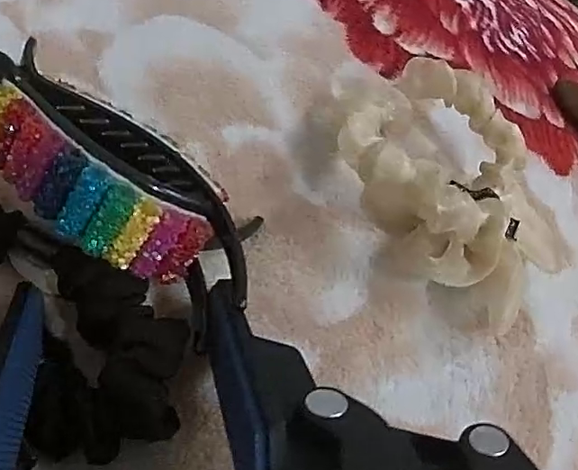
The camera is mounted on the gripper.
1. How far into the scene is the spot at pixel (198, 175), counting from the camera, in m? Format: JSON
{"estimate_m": 0.120}
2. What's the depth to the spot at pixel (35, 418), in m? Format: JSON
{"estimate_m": 0.098}
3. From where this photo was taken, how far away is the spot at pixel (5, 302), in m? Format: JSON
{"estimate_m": 0.114}
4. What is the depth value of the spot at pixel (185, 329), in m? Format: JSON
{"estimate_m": 0.114}
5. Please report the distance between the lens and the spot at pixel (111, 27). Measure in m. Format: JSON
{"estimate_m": 0.166}
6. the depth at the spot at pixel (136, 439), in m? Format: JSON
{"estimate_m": 0.110}
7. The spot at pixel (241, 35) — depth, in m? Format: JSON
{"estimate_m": 0.187}
